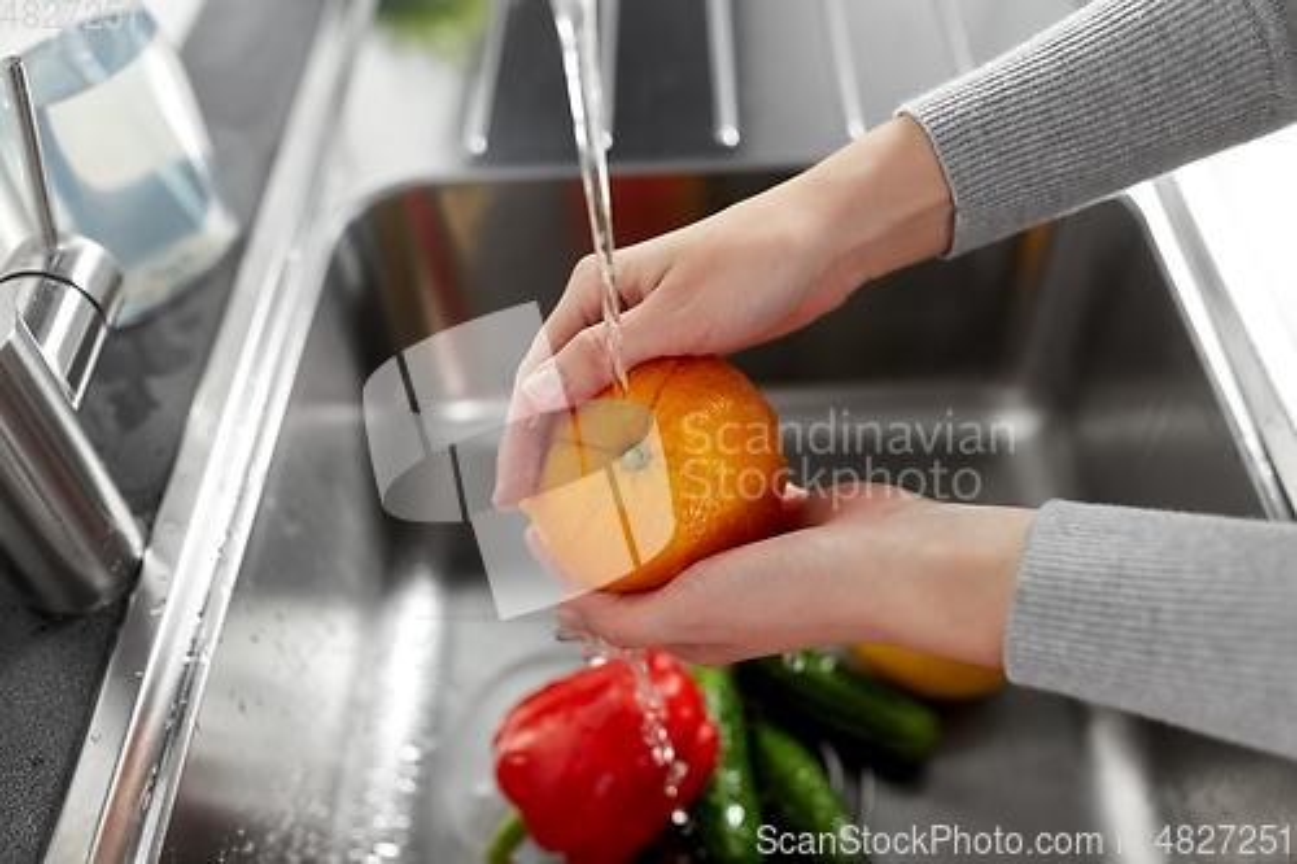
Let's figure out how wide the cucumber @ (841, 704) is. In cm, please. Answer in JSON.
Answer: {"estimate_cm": 3.0}
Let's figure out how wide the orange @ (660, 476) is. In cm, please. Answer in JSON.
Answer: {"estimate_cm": 8.2}
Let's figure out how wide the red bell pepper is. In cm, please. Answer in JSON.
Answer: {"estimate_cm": 8.2}
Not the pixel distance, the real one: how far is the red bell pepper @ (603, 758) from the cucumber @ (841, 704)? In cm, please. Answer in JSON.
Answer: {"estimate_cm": 10.4}
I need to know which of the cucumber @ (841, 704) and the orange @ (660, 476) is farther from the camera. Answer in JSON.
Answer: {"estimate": "cucumber"}
